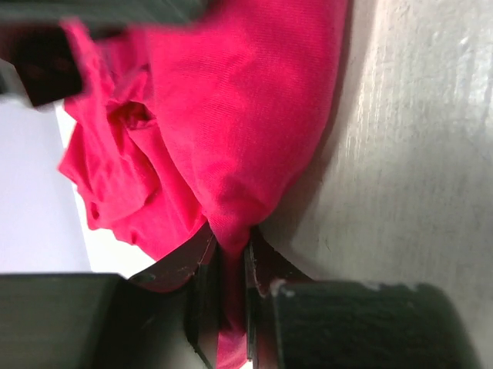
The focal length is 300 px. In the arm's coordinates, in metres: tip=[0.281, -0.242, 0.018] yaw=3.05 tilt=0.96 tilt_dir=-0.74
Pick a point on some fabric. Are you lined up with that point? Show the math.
Fabric: at (201, 117)
Where the gripper would land if it went straight down: (245, 218)
Gap right in the picture ~ 0.012 m (measured in the arm's xy plane; from this camera angle, the point appears left of the landing spot)
Gap up in the picture ~ 0.054 m
Picture right, in the arm's axes = (cos(yaw), sin(yaw)) = (cos(3.05), sin(3.05)) = (-0.996, 0.091)
Picture up, in the arm's axes = (-sin(yaw), cos(yaw)) = (-0.091, -0.996)
Move = gap right * picture right + gap up * picture up = 0.012 * (-0.996, 0.091) + 0.054 * (-0.091, -0.996) = (-0.017, -0.053) m
New position = tip + move = (0.281, -0.242) + (-0.017, -0.053) = (0.264, -0.295) m
Distance to move = sqrt((-0.017)**2 + (-0.053)**2) = 0.056 m
Lined up (within 0.02 m)? 0.056 >= 0.02, so no
